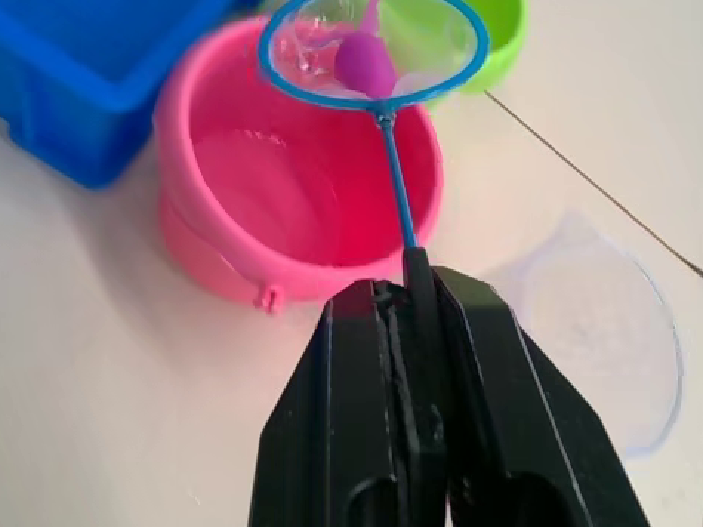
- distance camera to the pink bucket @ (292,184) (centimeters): 29.2
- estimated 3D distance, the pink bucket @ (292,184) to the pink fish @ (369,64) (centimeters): 11.2
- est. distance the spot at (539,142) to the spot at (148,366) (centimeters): 29.8
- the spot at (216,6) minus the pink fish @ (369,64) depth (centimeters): 3.1
